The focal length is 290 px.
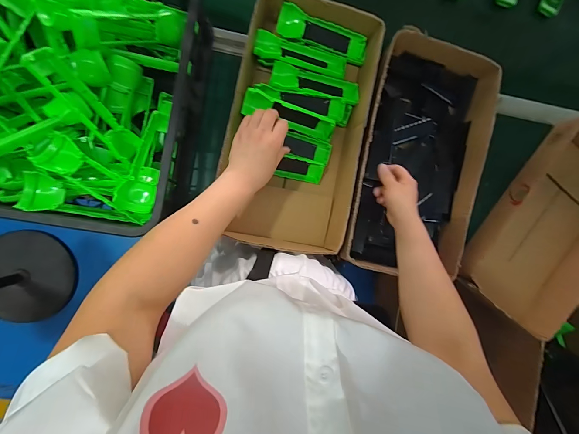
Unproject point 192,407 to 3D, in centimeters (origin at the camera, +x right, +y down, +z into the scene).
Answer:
(-6.0, 11.9, 17.9)

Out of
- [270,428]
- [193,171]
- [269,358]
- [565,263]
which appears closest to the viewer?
[270,428]

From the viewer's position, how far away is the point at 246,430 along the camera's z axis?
17.2cm

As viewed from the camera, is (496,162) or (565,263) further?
(496,162)

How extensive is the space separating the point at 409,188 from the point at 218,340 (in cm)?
39.8

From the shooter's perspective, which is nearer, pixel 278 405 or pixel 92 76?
pixel 278 405

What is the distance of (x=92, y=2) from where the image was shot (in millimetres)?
418

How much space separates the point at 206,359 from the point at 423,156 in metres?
0.54

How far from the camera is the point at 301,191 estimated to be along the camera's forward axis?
1.821 feet

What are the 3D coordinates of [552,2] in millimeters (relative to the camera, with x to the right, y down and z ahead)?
(592, -483, 648)

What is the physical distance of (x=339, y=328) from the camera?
244 millimetres

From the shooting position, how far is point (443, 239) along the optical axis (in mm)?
569

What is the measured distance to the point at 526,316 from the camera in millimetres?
613

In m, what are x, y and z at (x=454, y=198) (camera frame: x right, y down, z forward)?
(0.324, -0.036, 0.567)

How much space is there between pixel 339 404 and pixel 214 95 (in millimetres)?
526

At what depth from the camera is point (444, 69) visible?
0.57m

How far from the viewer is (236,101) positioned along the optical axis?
0.49m

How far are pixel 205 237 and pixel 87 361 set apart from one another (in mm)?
177

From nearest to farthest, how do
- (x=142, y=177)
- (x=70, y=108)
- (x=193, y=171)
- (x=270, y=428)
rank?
(x=270, y=428) → (x=70, y=108) → (x=142, y=177) → (x=193, y=171)

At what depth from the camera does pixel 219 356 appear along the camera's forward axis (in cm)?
20.6

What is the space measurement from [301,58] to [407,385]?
53.2 centimetres

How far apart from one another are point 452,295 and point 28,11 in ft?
2.26

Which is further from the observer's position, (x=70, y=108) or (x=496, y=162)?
(x=496, y=162)
